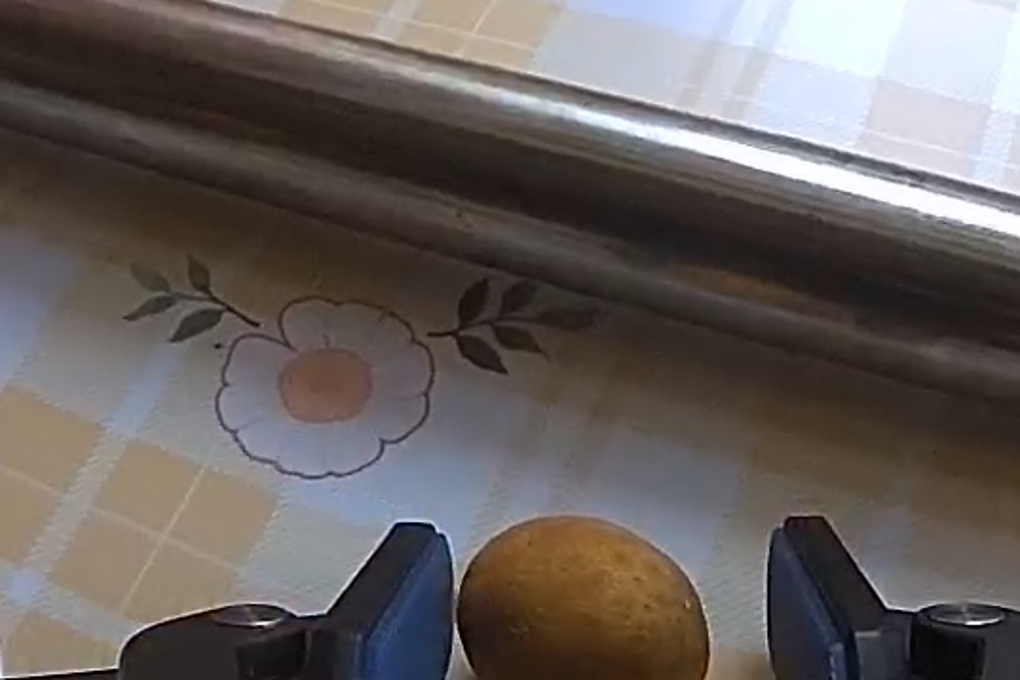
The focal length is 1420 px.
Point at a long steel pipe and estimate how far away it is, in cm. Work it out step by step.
Pixel: (743, 232)
Edge pixels: (653, 309), (706, 123)
Span in pixels = sqrt((706 - 653)^2 + (309 - 123)^2) = 193 px
True span: about 2.6 cm
Depth = focal length * true span / span in pixels = 1420 * 2.6 / 193 = 19.1 cm
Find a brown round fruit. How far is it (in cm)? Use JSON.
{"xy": [584, 627], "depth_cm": 15.2}
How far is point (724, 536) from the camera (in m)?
0.18
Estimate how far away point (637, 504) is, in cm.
18.5
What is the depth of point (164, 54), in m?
0.20
